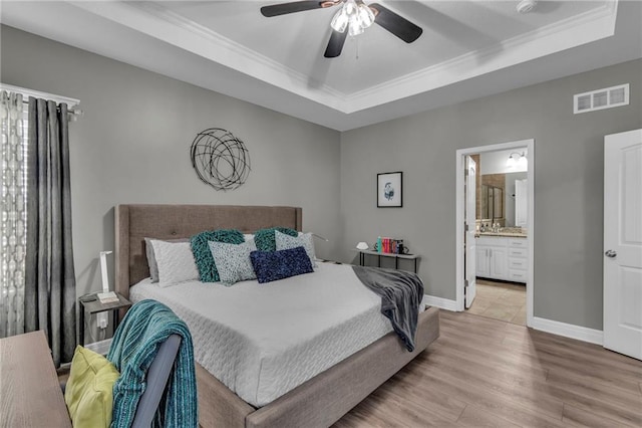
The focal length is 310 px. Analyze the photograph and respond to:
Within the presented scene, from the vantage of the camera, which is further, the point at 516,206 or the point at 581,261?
the point at 516,206

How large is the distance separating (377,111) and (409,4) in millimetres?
1817

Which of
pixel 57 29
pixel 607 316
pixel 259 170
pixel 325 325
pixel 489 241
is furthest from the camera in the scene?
pixel 489 241

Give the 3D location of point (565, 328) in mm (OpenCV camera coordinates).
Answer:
(2547, 1187, 3260)

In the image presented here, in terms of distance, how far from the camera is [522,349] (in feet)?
9.71

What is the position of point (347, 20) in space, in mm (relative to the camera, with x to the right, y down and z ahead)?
(179, -1301, 2105)

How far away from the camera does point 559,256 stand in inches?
130

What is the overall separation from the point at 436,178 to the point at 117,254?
12.4 ft

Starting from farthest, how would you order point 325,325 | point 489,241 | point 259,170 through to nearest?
point 489,241 → point 259,170 → point 325,325

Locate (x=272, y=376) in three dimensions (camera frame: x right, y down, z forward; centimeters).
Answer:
(-24, 79, 153)

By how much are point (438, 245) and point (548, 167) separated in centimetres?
152

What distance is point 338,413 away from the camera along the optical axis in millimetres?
1839

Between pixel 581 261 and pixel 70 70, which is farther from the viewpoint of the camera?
pixel 581 261

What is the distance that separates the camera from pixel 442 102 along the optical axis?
13.2 ft

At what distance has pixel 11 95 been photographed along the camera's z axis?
2281mm

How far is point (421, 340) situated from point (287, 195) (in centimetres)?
261

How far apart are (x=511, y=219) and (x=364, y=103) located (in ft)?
13.6

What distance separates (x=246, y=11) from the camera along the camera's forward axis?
8.49ft

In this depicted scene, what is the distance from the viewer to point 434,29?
2.82m

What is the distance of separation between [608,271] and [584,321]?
582mm

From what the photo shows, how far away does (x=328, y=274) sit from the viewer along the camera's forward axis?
3039 mm

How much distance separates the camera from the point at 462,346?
3.03m

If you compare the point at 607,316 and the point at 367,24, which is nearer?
the point at 367,24
